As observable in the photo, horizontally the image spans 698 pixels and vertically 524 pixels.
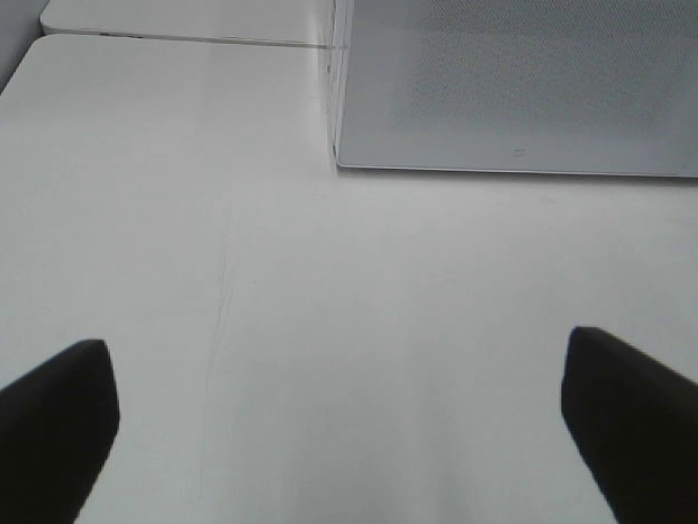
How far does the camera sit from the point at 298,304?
17.36 inches

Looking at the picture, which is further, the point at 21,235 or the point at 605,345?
the point at 21,235

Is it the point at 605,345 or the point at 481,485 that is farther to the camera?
the point at 481,485

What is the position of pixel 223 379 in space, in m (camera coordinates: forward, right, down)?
(0.396, -0.089, 0.083)

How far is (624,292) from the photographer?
1.545 ft

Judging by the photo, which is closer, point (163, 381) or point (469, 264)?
point (163, 381)

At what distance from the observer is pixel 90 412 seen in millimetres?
110

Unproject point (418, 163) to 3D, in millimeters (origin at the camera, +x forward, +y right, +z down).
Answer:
(535, 68, -96)

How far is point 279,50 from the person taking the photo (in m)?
0.683

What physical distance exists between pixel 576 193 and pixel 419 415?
29.2cm

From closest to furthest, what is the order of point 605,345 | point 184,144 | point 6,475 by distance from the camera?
point 6,475
point 605,345
point 184,144

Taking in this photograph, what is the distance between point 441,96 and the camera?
476 millimetres

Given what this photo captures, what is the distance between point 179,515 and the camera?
13.31 inches

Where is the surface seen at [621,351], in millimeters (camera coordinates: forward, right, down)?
(107, 51, 17)

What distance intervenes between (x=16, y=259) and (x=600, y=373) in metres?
0.466

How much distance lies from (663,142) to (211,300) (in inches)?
17.41

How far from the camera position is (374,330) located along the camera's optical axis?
0.431m

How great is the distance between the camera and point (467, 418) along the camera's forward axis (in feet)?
1.279

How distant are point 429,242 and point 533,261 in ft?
0.298

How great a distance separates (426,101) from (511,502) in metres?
0.317

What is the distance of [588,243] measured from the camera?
0.506 m

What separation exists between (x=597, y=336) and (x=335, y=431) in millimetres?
288

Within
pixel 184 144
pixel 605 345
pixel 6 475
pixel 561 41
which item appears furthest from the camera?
pixel 184 144
